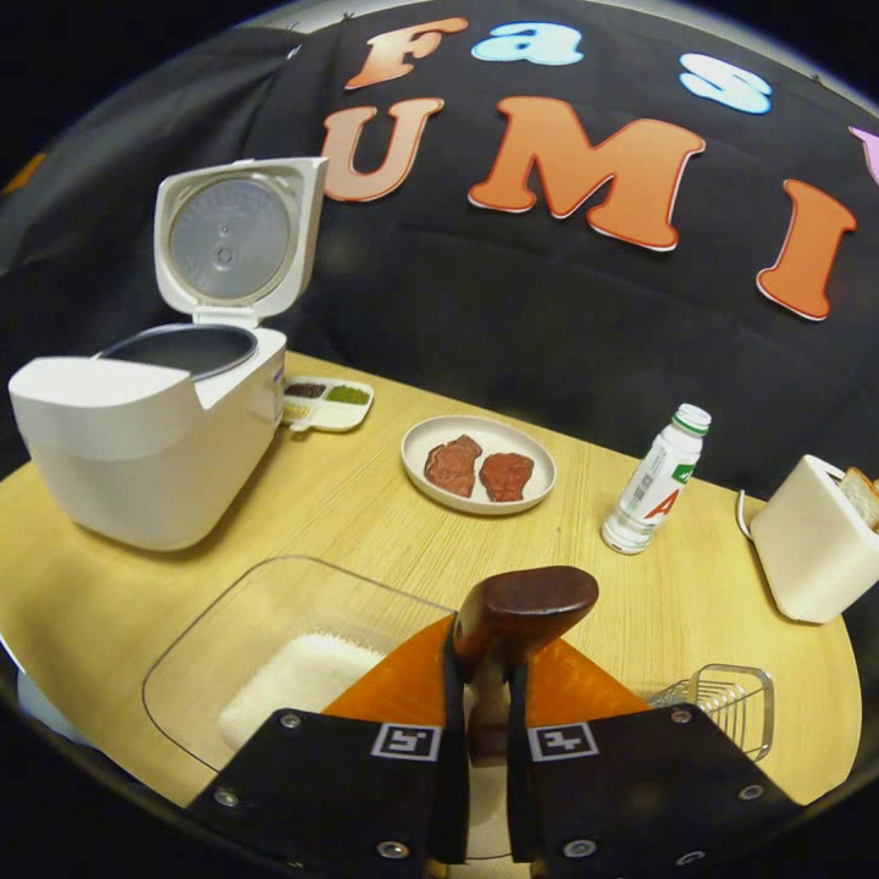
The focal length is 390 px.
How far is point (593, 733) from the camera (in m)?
0.060
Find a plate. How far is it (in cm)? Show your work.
Pixel: (442, 429)
Edge pixels: (402, 448), (553, 482)
Size in the image = √((553 - 402)² + (482 - 448)²) = 155 px
Actual size ≈ 19.9 cm
Depth = focal length × actual size / size in the image = 390 × 19.9 / 155 = 50.1 cm
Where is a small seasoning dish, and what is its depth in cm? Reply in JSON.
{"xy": [327, 404], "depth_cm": 55.6}
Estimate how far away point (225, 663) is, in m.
0.167
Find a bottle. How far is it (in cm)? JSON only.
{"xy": [658, 480], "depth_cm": 36.4}
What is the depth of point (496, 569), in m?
0.360
